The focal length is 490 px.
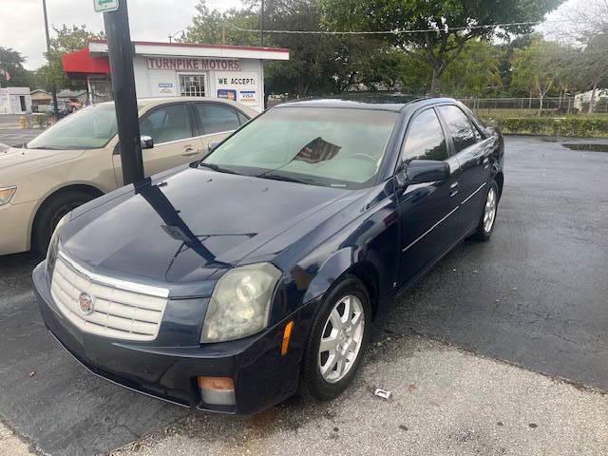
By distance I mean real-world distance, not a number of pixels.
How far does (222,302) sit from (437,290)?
2.46 m

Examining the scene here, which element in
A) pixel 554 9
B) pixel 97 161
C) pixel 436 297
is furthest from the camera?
pixel 554 9

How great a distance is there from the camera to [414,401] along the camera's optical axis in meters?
2.67

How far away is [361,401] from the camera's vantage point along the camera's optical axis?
8.79 ft

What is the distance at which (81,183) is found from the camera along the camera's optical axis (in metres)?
4.84

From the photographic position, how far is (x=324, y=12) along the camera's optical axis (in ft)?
73.9

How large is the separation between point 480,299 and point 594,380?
1.15 m

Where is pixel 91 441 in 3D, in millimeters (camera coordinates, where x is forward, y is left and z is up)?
(2398, 1040, -1044)

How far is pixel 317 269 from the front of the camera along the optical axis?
238cm

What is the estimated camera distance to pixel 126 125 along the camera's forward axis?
4.62 m

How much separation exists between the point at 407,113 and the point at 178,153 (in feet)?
10.1

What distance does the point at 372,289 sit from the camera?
293 cm

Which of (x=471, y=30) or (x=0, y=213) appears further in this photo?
(x=471, y=30)

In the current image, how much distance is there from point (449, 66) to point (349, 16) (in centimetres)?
1725

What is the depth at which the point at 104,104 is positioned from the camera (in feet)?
19.0

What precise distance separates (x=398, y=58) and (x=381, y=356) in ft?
114

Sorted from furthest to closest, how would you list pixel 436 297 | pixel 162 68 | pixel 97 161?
pixel 162 68 → pixel 97 161 → pixel 436 297

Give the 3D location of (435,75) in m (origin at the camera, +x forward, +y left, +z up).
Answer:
(22.22, -5.97, 6.92)

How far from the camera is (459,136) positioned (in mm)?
4414

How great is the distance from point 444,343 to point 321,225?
4.44 feet

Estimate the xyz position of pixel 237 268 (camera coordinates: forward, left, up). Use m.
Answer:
(2.21, 0.30, -0.18)

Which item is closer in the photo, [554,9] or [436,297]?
[436,297]

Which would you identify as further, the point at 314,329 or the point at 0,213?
the point at 0,213
